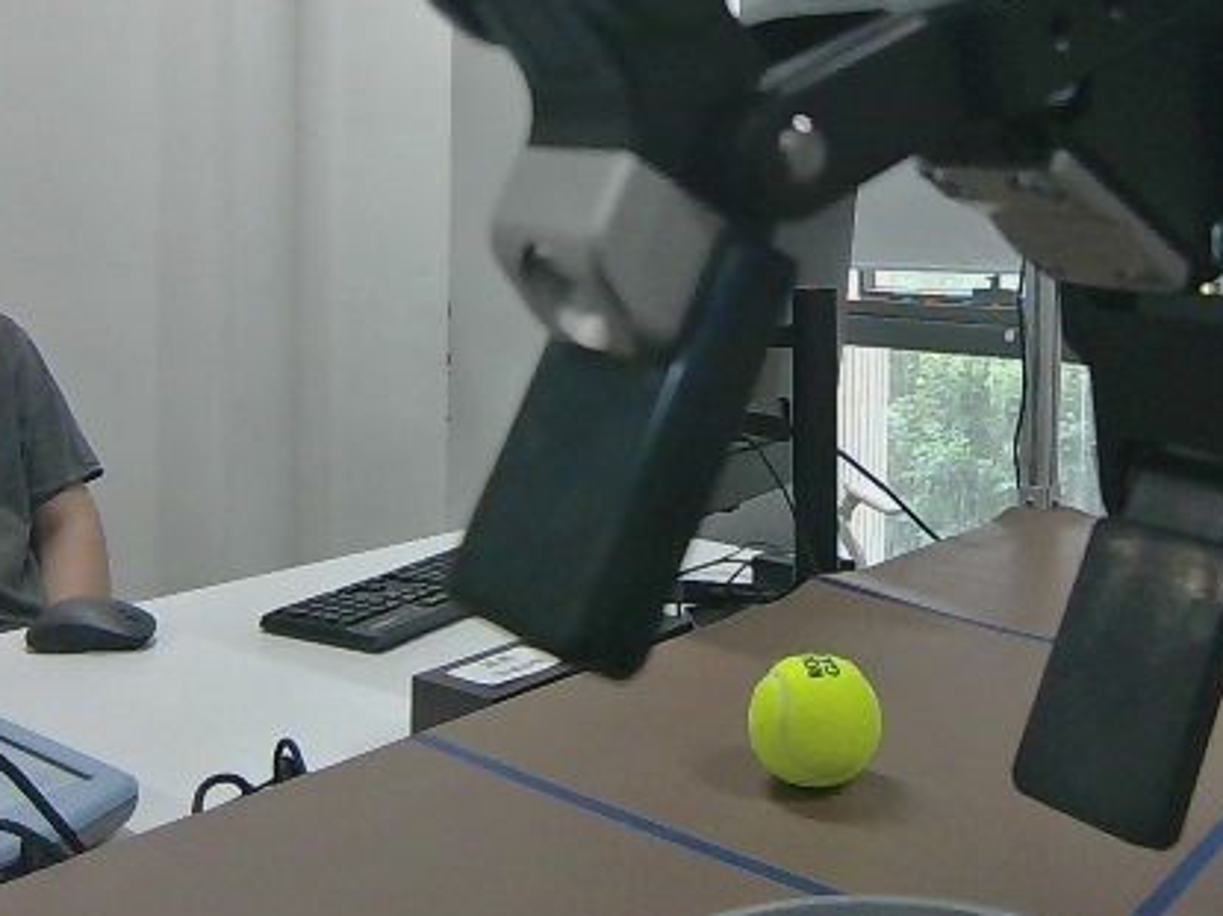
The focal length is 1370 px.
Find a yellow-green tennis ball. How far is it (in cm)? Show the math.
Location: (814, 720)
Endpoints: (814, 655), (814, 787)
Size in the image = 787 − 655 = 132 px
True size ≈ 6.4 cm
Distance from the camera = focal length × true size ÷ size in the image = 1370 × 6.4 ÷ 132 = 66.4 cm
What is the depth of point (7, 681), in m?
1.12
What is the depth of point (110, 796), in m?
0.84
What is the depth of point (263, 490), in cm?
255.2
